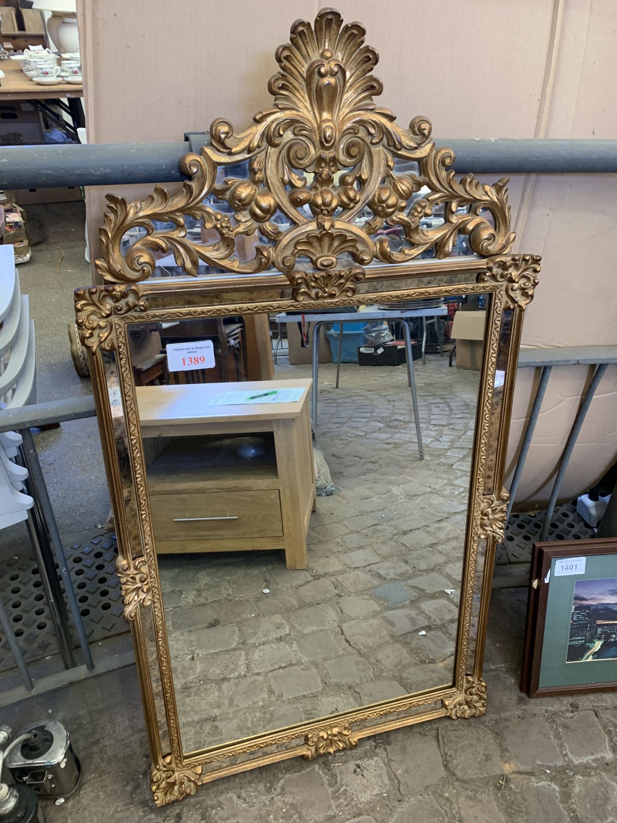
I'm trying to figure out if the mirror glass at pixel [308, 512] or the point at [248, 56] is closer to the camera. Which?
The point at [248, 56].
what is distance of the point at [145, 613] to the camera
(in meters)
1.412 m.
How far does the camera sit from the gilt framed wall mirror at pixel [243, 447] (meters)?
1.428 m.
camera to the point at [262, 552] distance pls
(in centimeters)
153.1 cm.
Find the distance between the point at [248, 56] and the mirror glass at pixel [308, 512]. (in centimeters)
83.7 cm.
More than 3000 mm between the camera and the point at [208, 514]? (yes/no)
No.
